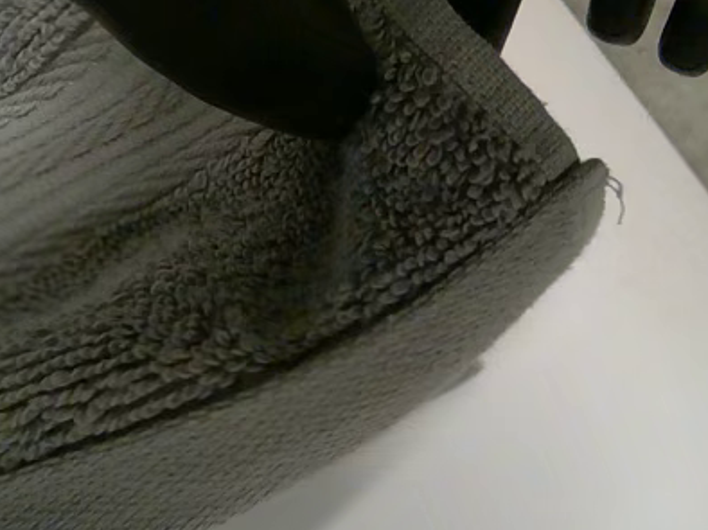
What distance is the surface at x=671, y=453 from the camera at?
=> 33 centimetres
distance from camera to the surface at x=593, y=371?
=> 33 centimetres
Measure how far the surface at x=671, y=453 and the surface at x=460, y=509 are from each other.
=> 14 centimetres
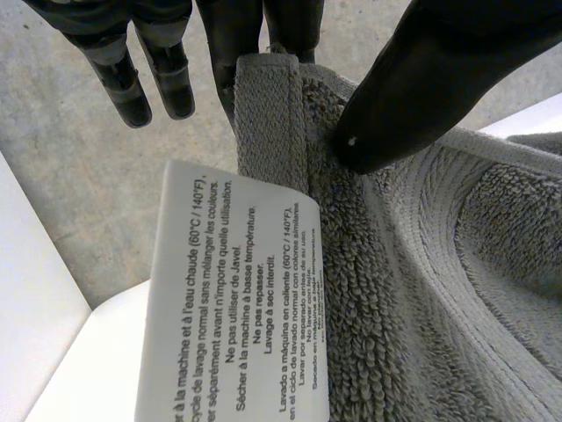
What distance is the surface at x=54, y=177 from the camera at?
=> 59 centimetres
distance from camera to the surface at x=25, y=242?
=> 51 centimetres
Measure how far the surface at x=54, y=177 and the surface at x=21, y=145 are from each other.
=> 7 centimetres
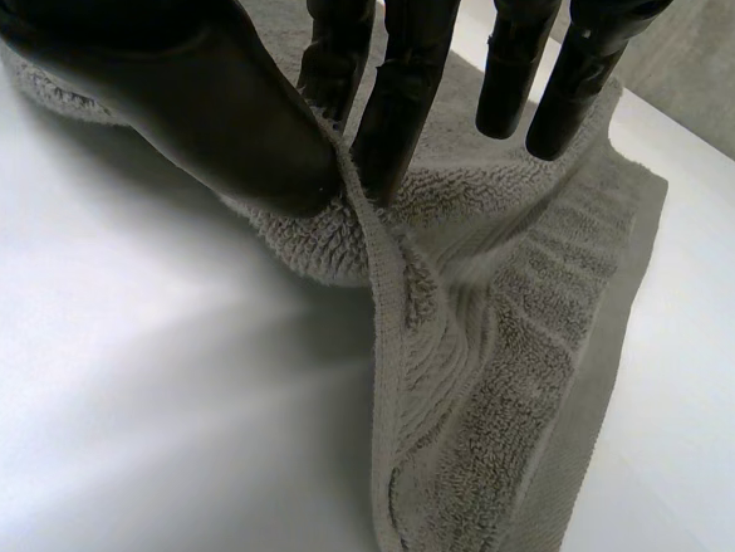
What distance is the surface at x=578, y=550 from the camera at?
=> 16 centimetres
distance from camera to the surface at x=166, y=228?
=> 19 centimetres
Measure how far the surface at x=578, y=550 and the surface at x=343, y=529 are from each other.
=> 8 centimetres
